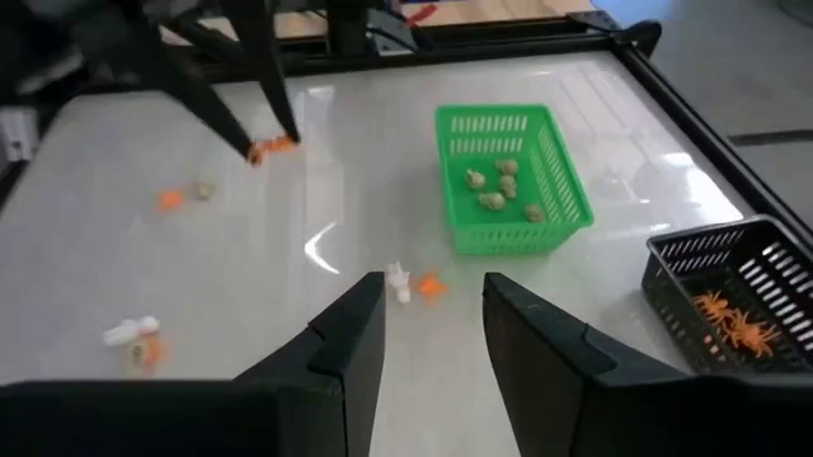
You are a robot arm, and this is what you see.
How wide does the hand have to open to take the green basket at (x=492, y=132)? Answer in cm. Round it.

12 centimeters.

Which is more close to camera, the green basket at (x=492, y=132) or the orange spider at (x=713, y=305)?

The orange spider.

